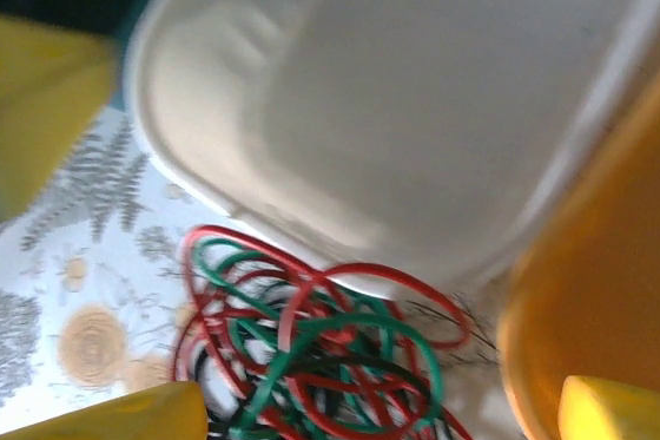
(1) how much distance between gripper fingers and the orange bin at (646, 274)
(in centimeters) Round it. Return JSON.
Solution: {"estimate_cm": 14}
